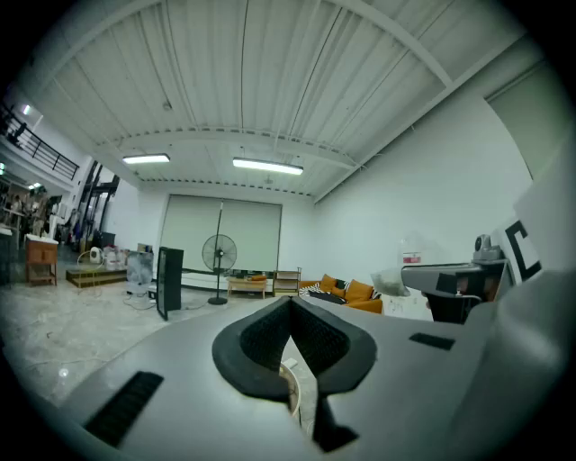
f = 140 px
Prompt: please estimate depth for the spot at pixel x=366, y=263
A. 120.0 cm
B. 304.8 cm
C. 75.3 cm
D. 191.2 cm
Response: D. 191.2 cm

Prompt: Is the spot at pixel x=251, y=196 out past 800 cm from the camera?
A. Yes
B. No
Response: B. No

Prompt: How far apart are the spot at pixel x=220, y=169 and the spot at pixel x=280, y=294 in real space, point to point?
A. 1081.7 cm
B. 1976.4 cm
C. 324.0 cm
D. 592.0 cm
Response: C. 324.0 cm

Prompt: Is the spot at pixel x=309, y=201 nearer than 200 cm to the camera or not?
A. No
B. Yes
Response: A. No

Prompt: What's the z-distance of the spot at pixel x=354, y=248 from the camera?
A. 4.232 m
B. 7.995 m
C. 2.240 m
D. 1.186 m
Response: C. 2.240 m

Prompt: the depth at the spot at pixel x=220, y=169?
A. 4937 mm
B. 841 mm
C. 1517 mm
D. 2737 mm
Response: D. 2737 mm

